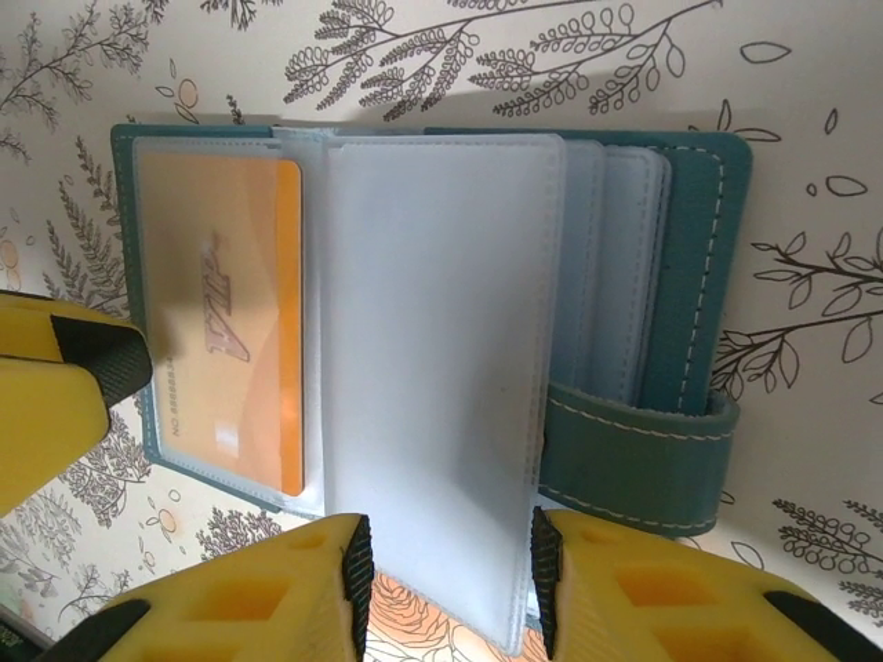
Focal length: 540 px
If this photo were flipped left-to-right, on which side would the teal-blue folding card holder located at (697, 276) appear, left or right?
Left
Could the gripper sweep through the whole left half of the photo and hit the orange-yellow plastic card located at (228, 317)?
Yes
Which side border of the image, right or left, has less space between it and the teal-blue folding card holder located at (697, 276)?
Right
